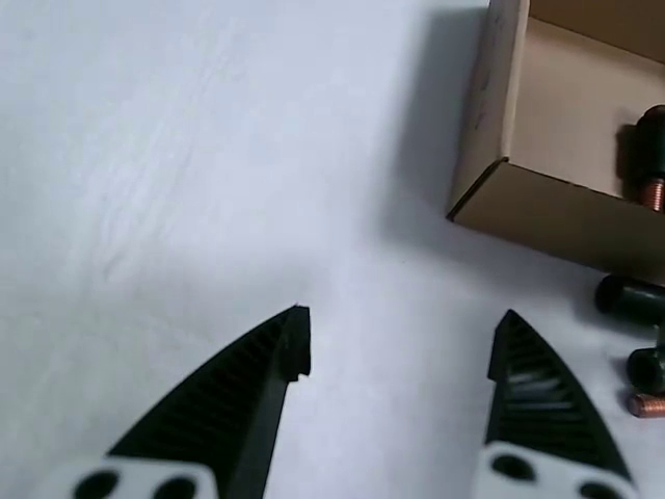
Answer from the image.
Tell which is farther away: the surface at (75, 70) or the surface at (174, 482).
The more distant is the surface at (75, 70).
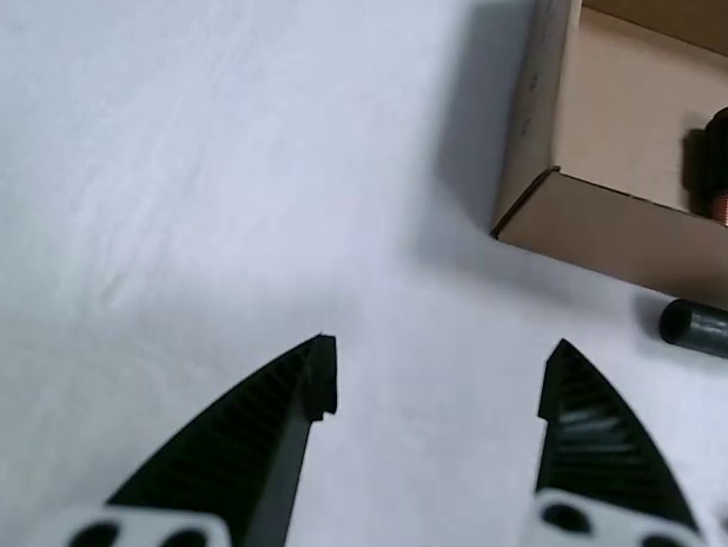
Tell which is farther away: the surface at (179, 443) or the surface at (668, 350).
The more distant is the surface at (668, 350).
